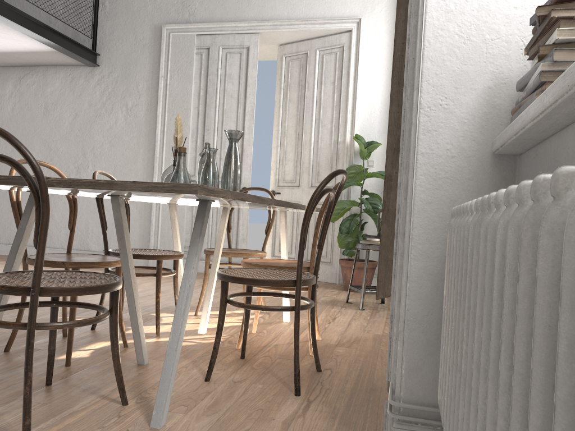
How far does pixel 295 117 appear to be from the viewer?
5.95 metres

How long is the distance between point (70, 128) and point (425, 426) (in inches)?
239

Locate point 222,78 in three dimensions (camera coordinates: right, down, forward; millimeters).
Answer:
(-766, -1666, 5881)

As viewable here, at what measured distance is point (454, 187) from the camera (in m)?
1.40

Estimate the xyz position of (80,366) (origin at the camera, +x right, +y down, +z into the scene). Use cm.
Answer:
(-90, 64, 217)

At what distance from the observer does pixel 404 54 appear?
80.8 inches

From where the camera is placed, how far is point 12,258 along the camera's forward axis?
1.95m

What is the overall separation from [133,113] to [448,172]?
5.38 m

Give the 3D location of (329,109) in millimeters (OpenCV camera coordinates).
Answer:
(482, -1253, 5667)

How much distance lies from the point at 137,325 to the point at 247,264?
68 cm

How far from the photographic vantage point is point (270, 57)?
6.64 meters

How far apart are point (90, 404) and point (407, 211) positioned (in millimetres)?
1281

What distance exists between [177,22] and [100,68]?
1.15m

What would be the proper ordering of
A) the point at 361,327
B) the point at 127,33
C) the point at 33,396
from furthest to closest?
the point at 127,33
the point at 361,327
the point at 33,396

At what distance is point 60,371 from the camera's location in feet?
6.86

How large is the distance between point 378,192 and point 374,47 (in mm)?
1583

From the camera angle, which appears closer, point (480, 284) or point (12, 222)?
point (480, 284)

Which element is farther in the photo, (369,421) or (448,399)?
(369,421)

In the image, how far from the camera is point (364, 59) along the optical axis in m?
5.46

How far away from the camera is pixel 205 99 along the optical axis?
5.92 meters

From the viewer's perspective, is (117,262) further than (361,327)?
No

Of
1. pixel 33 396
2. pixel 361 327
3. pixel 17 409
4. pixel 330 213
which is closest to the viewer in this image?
pixel 17 409

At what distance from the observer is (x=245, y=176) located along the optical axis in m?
5.78
